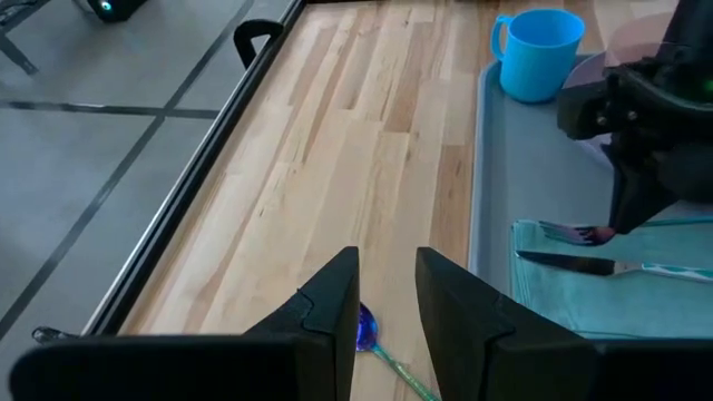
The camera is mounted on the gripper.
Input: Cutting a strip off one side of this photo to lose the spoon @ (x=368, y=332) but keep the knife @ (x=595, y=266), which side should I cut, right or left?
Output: Left
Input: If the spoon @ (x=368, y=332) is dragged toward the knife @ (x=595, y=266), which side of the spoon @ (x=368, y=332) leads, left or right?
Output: Right
